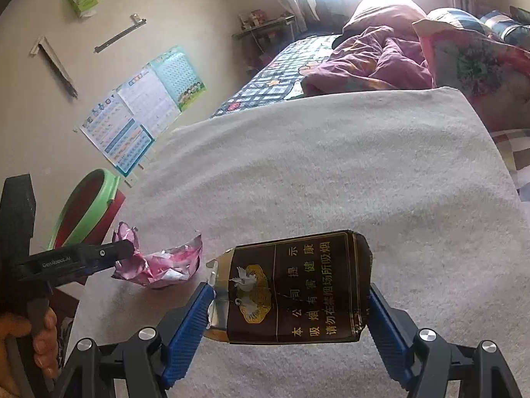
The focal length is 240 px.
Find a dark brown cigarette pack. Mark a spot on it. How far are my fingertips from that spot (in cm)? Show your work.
Where the fingertips would meet: pixel (288, 292), depth ≈ 12.9 cm
Dark brown cigarette pack: pixel (293, 294), depth ≈ 10.0 cm
Forward = object depth − fingertip depth = 10.0 − 12.9 = -2.9 cm
Right of the fingertips ≈ 0.2 cm
Down from the fingertips ≈ -0.7 cm
Straight-line distance = √(forward² + right² + down²) = √((-2.9)² + 0.2² + (-0.7)²) = 3.0 cm
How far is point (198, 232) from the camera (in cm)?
23.8
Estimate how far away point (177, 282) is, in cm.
19.1
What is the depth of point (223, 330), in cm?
10.0
